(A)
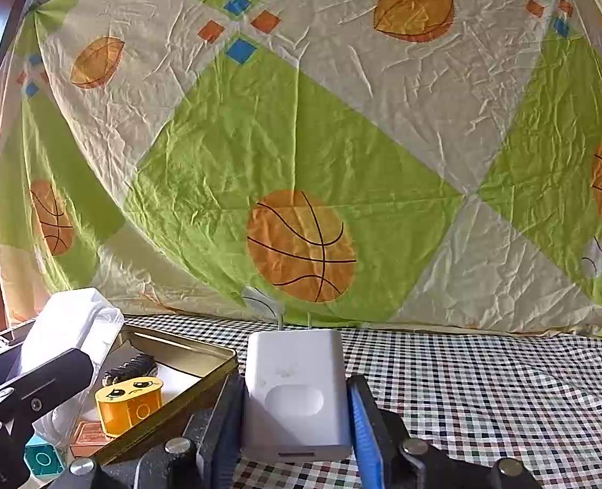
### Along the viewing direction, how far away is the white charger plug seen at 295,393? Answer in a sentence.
The z-distance from the camera to the white charger plug seen at 295,393 is 102 mm.

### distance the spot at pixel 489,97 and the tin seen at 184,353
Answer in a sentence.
The straight-line distance between the spot at pixel 489,97 and the tin seen at 184,353 is 539 mm.

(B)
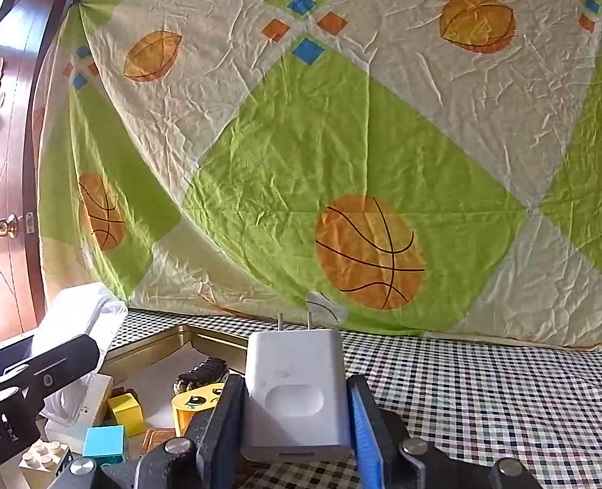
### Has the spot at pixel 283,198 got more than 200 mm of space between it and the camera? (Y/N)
Y

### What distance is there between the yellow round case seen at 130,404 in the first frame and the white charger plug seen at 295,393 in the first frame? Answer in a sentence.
The segment joining the yellow round case seen at 130,404 in the first frame and the white charger plug seen at 295,393 in the first frame has a length of 173 mm.

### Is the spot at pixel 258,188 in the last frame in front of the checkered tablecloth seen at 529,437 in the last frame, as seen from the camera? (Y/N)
N

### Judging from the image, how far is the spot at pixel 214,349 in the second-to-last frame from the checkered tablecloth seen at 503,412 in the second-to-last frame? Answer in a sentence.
From the spot at pixel 214,349 in the second-to-last frame to the checkered tablecloth seen at 503,412 in the second-to-last frame it is 307 mm.

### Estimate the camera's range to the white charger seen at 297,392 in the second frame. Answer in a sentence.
The white charger seen at 297,392 in the second frame sits 102 mm from the camera.

